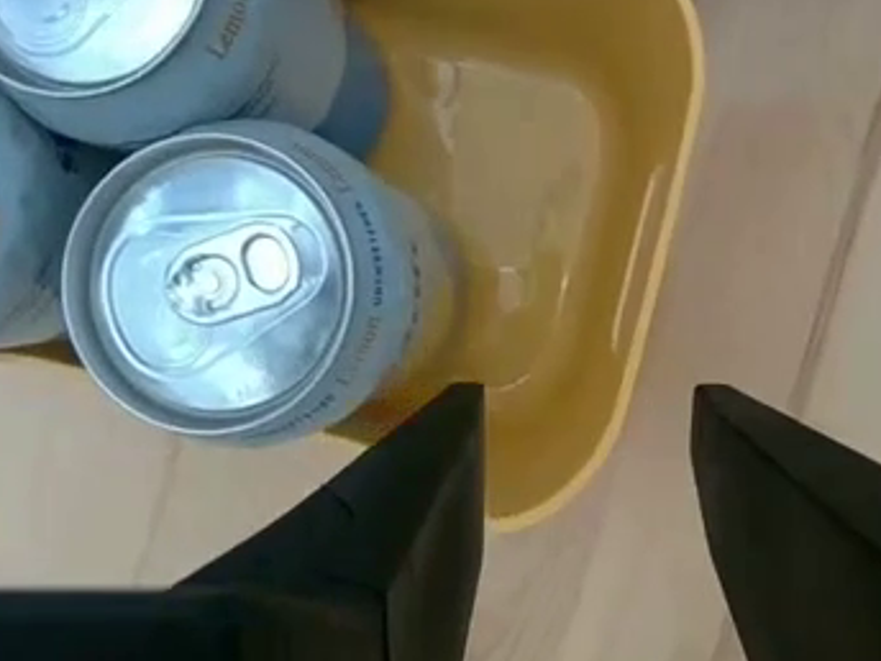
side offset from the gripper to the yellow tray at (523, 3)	left: 12 millimetres
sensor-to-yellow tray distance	236 millimetres
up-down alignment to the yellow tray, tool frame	up: 49 millimetres
